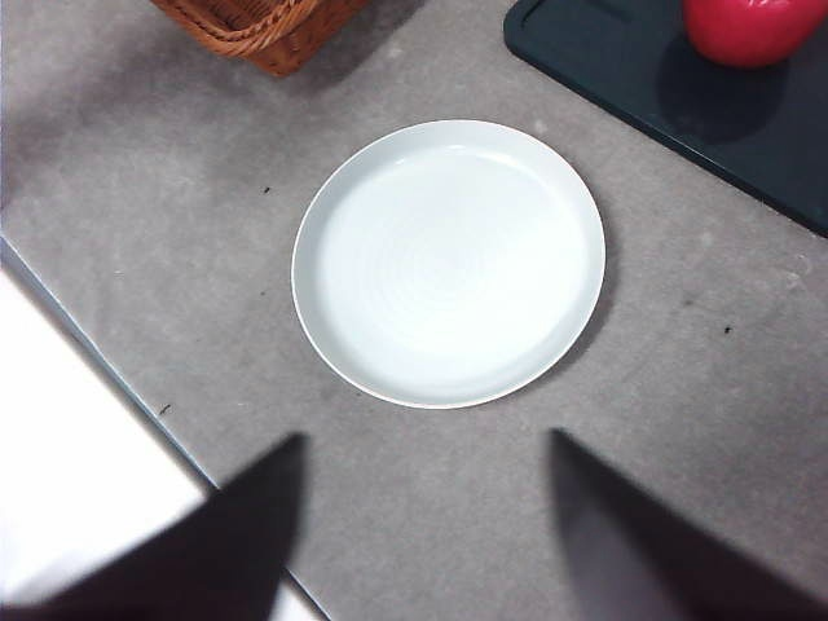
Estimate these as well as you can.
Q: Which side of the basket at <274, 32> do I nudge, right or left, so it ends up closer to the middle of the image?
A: Left.
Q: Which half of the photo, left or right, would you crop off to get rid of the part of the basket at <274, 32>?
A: Left.
